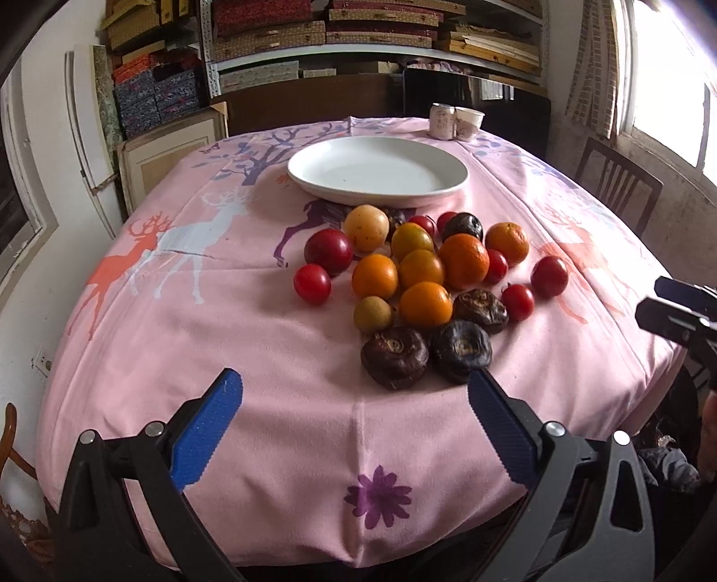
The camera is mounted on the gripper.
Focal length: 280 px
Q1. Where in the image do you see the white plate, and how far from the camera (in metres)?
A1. (379, 170), 0.39 m

